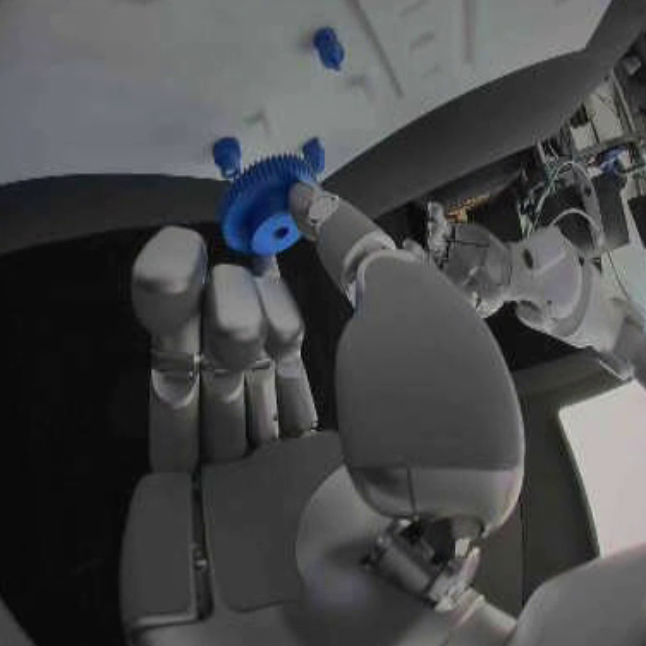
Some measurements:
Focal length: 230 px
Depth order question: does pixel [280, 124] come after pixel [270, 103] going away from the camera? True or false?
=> true
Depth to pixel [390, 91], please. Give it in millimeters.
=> 148 millimeters
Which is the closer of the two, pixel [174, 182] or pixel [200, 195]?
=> pixel [174, 182]
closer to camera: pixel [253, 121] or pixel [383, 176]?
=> pixel [253, 121]
